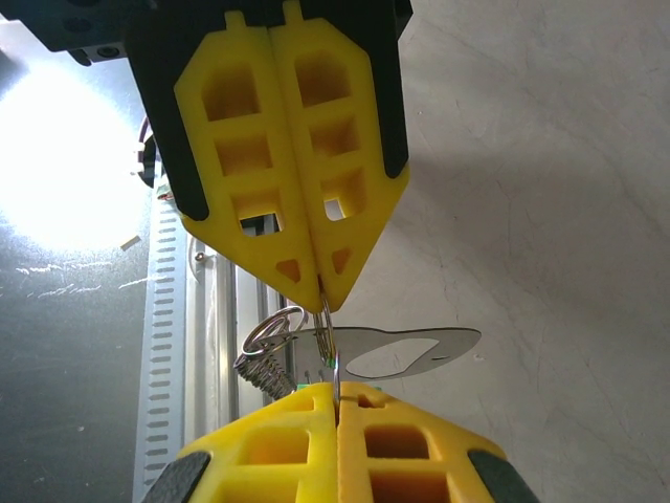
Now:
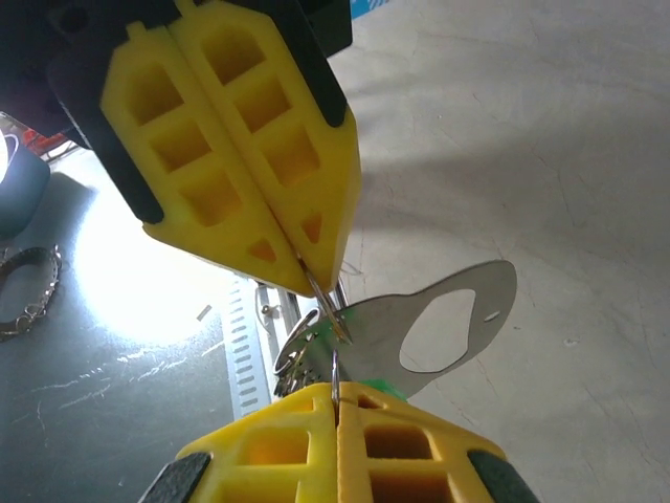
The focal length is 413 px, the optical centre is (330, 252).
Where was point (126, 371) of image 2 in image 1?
[25, 284]
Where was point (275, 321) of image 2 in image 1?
[207, 270]
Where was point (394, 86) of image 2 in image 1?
hidden
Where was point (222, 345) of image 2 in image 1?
[144, 282]
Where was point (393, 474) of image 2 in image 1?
on the gripper
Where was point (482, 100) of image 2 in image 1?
[463, 109]
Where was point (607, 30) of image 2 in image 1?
[586, 83]
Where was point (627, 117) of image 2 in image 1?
[579, 170]
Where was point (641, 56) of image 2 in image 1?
[605, 117]
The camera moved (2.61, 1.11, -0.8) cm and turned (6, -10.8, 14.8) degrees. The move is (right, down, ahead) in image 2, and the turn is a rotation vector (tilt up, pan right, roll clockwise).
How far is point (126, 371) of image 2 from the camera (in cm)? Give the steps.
Match in image 1: (25, 284)
Lens distortion: small
Without the rotation = (25, 284) rotated by (-6, 10.8, -14.8) degrees = (147, 383)
Shift in x = 147 - 126 = 21 px
Pixels from centre = 147 - 330 = -183 px
Depth = (focal length * move right - pixels from centre * move ahead) / shift = (413 * 2.61 - (-183) * (-0.8)) / 21 = (1077.93 - 146.4) / 21 = 931.53 / 21 = 44.4 cm
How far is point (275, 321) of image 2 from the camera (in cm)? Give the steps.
Match in image 1: (207, 270)
Lens distortion: small
Without the rotation = (207, 270) rotated by (-6, 10.8, -14.8) degrees = (300, 332)
Shift in x = 300 - 275 = 25 px
Pixels from centre = 300 - 330 = -30 px
Depth = (focal length * move right - pixels from centre * move ahead) / shift = (413 * 2.61 - (-30) * (-0.8)) / 25 = (1077.93 - 24) / 25 = 1053.93 / 25 = 42.2 cm
